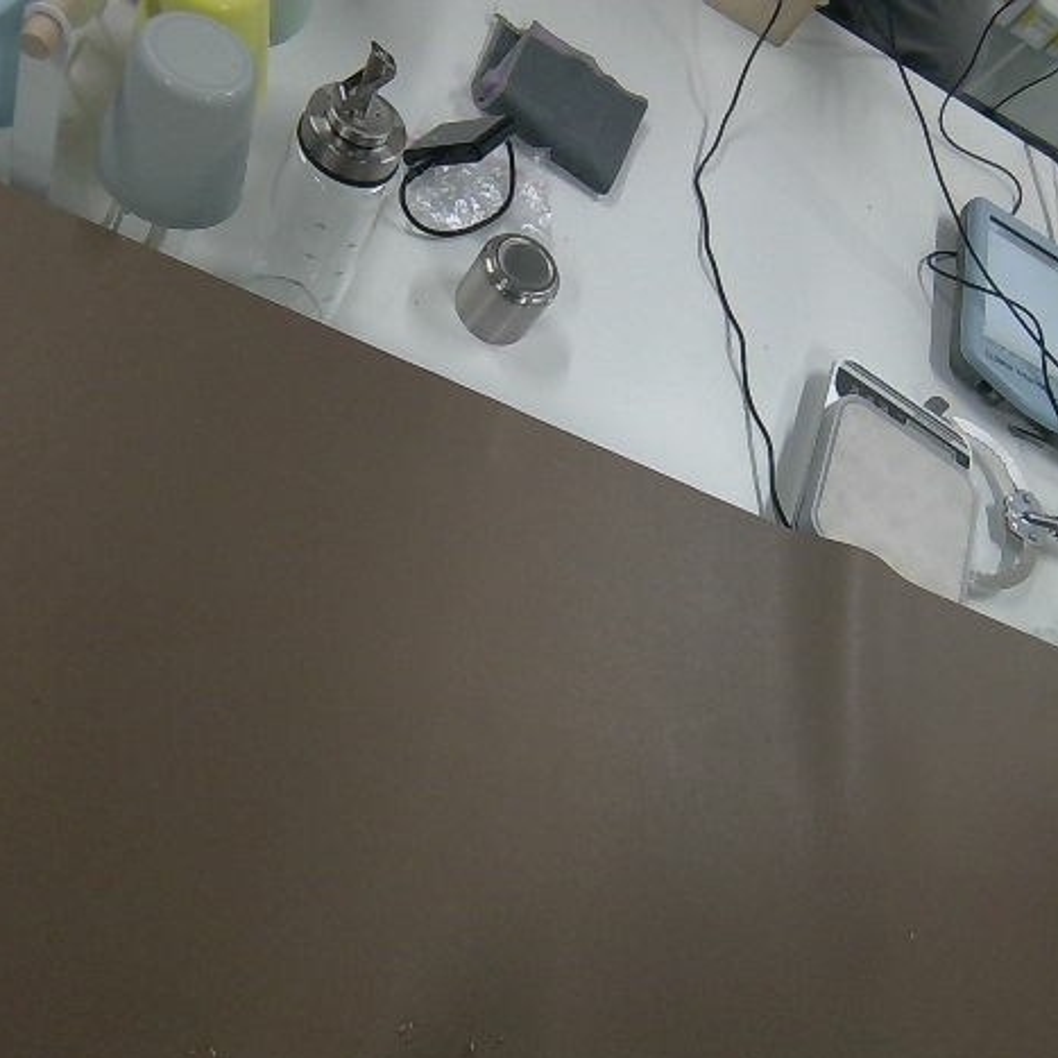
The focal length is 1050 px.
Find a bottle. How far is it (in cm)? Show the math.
Pixel: (343, 157)
Opposite edges: (289, 157), (383, 195)
Size in the image = √((383 - 289)² + (195 - 157)²) = 101 px
Physical size ≈ 4.9 cm
Depth = focal length · physical size / size in the image = 1050 · 4.9 / 101 = 50.9 cm
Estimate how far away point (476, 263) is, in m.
0.680
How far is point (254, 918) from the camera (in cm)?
41.6
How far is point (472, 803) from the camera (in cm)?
47.3
